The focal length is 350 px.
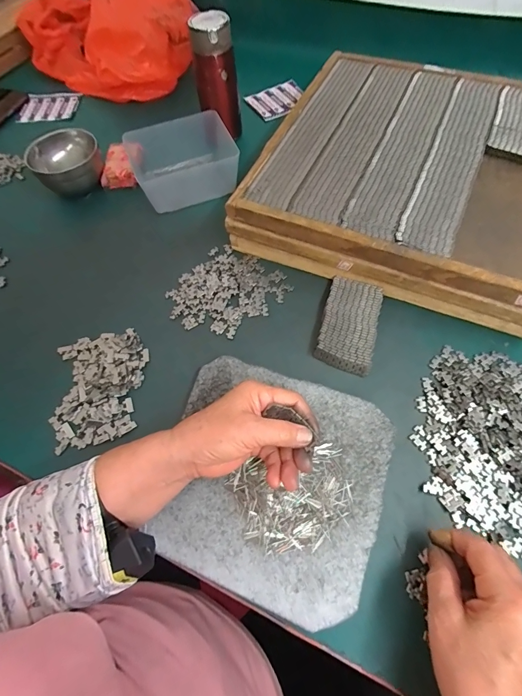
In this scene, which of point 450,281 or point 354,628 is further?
point 450,281

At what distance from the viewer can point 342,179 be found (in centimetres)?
44.2

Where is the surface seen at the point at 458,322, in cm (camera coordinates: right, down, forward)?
(24.1, -3.1, 42.6)

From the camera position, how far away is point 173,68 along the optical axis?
68.1cm

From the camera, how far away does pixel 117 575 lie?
0.268 m

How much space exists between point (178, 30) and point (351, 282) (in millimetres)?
595

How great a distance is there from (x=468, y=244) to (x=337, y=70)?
387 millimetres

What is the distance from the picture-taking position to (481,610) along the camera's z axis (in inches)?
9.10

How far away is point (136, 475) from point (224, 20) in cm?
60.5

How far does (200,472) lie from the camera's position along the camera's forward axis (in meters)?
0.303

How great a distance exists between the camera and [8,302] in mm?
500

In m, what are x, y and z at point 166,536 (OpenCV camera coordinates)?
(-0.088, 0.175, 0.323)

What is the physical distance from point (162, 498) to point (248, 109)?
2.266 feet

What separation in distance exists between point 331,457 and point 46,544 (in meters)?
0.257

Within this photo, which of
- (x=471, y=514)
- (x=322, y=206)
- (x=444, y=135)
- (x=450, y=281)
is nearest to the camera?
(x=471, y=514)

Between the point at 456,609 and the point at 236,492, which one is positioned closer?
the point at 456,609

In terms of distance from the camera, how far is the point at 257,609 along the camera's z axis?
0.297 metres

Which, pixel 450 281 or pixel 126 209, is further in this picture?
pixel 126 209

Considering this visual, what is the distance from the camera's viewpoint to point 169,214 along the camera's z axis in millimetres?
561

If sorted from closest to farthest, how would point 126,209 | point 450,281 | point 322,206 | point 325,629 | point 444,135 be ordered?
point 325,629 < point 450,281 < point 322,206 < point 444,135 < point 126,209

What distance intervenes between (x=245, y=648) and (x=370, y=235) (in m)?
0.448

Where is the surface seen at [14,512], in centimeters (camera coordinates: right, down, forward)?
(-20.5, 13.6, 28.9)

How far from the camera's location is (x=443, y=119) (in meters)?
0.491
